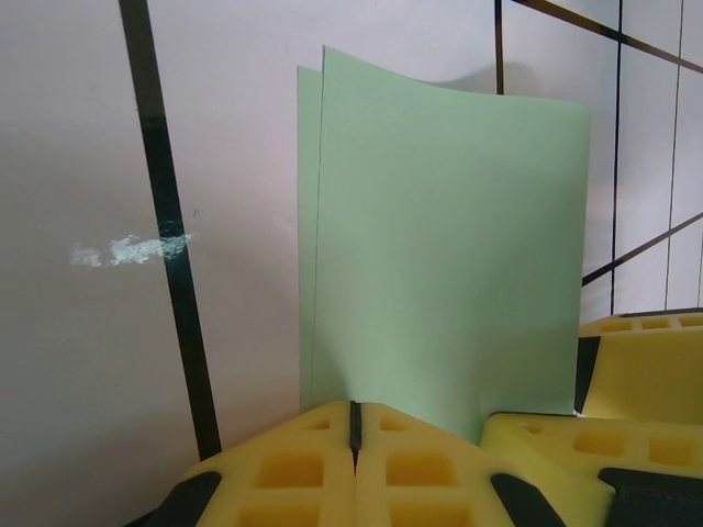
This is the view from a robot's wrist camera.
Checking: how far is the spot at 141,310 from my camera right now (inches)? It's about 2.6 inches away.
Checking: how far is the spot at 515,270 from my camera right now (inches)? It's about 4.9 inches away.
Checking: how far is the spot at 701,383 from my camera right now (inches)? It's about 5.2 inches away.
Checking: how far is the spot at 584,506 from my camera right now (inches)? It's about 3.1 inches away.
